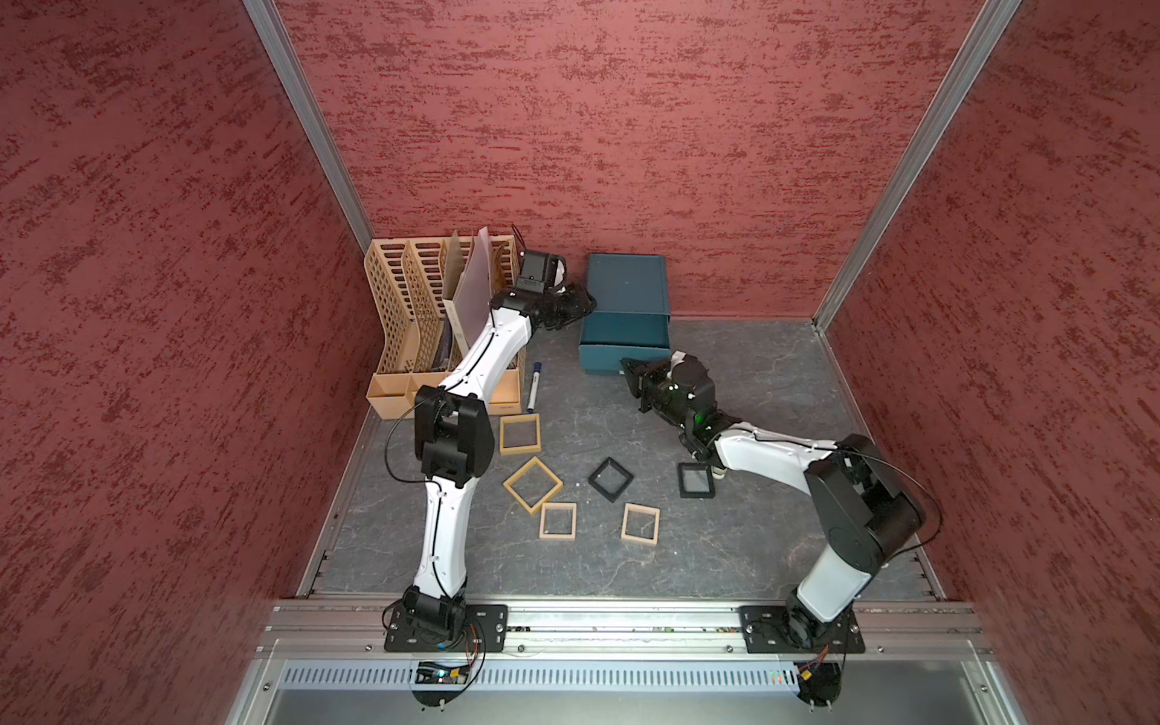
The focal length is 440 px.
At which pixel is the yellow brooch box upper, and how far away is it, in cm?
(518, 434), 100.5 cm
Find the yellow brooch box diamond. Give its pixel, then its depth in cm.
(532, 483), 92.9 cm
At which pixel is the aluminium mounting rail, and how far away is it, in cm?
(551, 633), 76.7 cm
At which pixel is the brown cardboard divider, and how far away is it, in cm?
(454, 261), 96.9 cm
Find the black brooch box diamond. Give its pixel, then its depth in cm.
(612, 497), 91.3 cm
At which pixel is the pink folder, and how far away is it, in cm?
(475, 285), 94.0 cm
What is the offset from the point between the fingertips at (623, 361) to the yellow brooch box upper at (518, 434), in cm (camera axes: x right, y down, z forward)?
-23.5, 16.9, 11.8
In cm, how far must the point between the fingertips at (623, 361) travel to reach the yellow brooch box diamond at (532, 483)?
32.5
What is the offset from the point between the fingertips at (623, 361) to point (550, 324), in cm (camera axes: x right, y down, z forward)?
-14.9, -7.7, 0.7
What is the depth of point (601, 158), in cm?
91.2
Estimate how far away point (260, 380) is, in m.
0.735
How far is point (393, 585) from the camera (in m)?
0.803
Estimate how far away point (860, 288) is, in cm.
110.9
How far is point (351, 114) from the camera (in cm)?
85.3
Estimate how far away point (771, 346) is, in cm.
117.9
